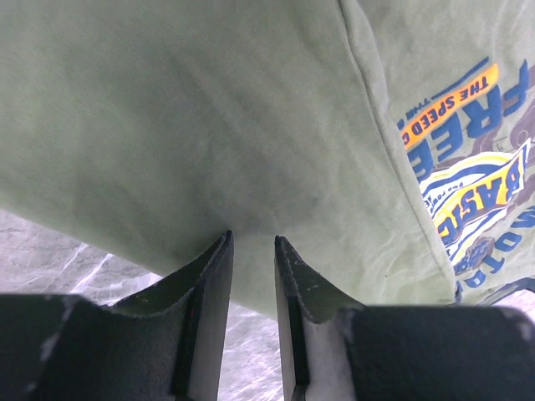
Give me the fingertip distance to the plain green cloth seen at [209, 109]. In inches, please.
2.5 in.
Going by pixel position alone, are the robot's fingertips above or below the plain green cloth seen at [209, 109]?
Below.
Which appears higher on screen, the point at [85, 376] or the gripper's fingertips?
The gripper's fingertips.
